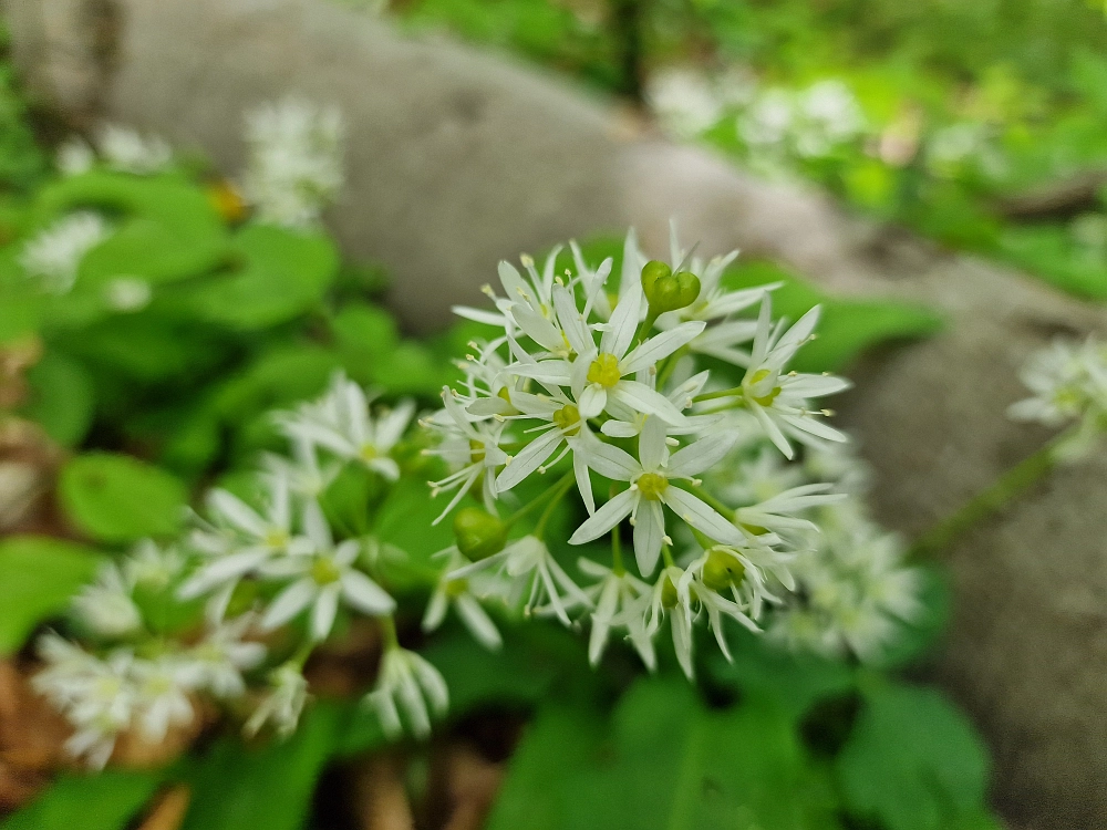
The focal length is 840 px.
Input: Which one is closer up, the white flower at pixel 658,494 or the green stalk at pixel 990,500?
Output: The white flower
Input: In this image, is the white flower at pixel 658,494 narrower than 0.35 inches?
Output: Nope
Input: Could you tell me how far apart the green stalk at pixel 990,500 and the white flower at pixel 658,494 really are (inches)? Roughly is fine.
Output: 3 inches
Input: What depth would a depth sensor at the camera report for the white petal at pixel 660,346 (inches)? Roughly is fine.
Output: 3 inches
